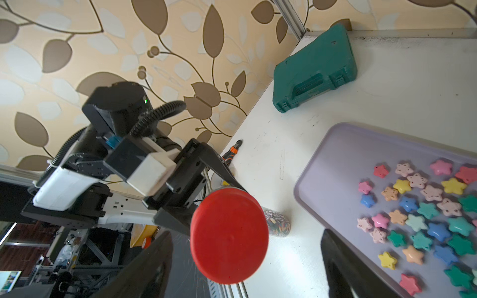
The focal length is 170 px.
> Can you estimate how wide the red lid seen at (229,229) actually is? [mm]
61
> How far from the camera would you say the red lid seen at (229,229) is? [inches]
5.1
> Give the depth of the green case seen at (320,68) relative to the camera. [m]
0.469
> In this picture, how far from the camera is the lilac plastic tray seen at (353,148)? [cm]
37.4
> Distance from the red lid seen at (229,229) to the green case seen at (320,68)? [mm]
486
